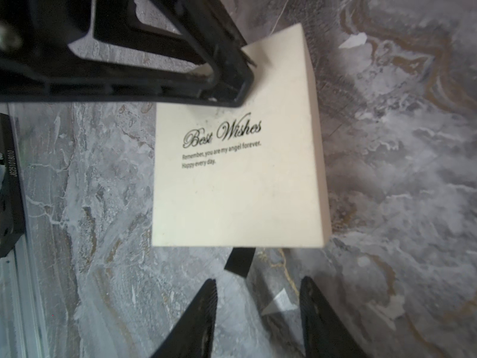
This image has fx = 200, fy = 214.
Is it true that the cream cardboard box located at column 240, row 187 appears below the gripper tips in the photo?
no
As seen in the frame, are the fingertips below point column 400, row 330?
no
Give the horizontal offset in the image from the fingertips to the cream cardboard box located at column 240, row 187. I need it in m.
left by 0.009 m
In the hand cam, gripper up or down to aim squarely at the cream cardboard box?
up
